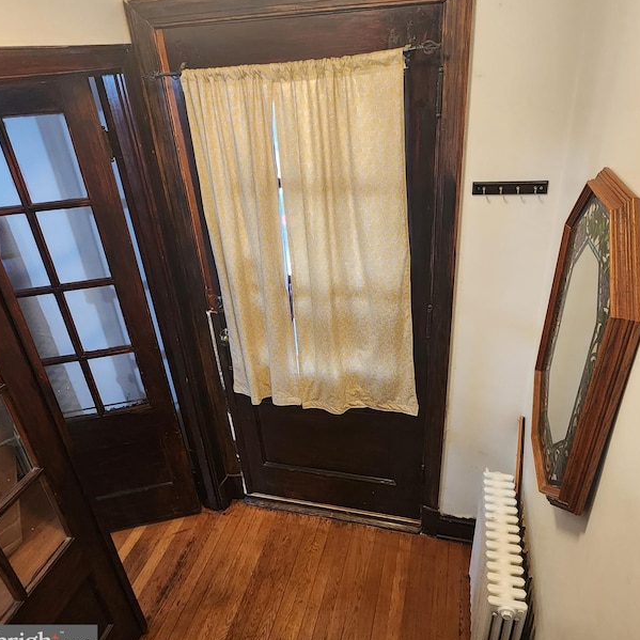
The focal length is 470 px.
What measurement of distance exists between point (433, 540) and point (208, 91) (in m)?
2.13

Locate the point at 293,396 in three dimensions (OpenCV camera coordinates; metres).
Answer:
(-0.12, 0.33, 2.02)

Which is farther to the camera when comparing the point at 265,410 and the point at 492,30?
the point at 265,410

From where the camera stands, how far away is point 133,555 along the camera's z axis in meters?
2.26

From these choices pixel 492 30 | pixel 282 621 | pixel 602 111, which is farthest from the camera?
pixel 282 621

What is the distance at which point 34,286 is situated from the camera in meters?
1.82

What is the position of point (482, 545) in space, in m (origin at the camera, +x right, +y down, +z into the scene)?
(0.55, 0.76, 1.56)

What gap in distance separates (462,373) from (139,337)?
1.33 metres

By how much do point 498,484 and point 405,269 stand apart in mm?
834

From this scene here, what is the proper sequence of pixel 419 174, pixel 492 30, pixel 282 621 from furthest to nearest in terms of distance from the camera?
pixel 282 621
pixel 419 174
pixel 492 30

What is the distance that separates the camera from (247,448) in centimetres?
234

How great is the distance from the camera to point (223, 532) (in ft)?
7.70

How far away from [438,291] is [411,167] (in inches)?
17.6

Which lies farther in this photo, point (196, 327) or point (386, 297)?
point (196, 327)

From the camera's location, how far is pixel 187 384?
2.11m

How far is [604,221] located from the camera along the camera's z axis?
0.92m

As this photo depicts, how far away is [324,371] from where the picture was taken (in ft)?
6.35

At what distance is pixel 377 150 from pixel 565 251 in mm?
651

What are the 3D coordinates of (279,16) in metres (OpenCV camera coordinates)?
(-0.13, -0.94, 1.45)

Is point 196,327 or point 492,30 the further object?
point 196,327

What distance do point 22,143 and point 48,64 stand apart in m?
0.41

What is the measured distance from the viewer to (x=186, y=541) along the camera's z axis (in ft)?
7.58

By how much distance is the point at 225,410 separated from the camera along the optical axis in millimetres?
2255
